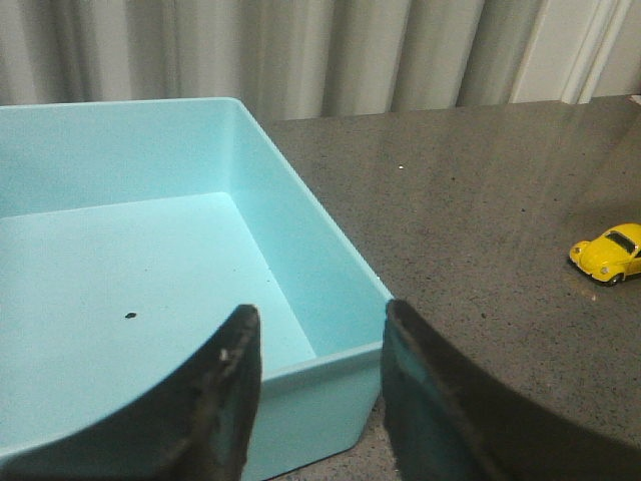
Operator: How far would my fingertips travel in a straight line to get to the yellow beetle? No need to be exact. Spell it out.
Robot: four hundred forty-five millimetres
